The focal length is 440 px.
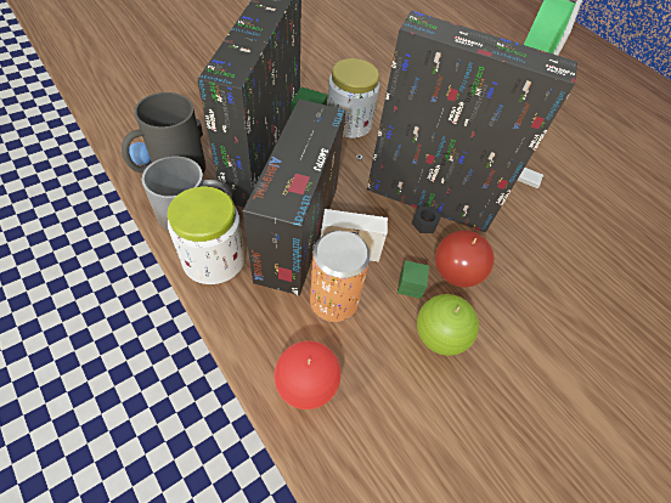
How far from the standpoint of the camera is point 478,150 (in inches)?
23.07

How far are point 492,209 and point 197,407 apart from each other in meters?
1.089

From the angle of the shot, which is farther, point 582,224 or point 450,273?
point 582,224

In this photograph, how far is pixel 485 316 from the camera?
61.1 centimetres

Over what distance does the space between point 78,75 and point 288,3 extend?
0.454 metres

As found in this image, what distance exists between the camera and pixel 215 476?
1.241 meters

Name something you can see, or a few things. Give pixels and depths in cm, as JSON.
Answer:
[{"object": "nut", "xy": [427, 214], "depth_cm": 69.7}, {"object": "jar", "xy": [354, 94], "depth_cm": 72.1}, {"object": "cube", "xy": [413, 280], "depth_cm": 59.5}]

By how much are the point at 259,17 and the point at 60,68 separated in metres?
0.472

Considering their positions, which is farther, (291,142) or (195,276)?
(195,276)

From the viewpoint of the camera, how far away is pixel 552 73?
1.579ft

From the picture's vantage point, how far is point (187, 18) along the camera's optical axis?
3.186 ft

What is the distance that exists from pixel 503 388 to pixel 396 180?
337mm

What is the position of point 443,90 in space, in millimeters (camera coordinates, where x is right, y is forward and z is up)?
(133, 541, 200)

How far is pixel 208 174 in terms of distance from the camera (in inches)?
28.32

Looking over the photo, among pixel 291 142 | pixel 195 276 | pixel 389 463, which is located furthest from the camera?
pixel 195 276

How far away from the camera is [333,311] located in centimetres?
55.8

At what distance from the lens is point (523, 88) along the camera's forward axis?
0.500m

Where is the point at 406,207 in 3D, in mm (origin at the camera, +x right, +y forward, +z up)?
(116, 715, 73)
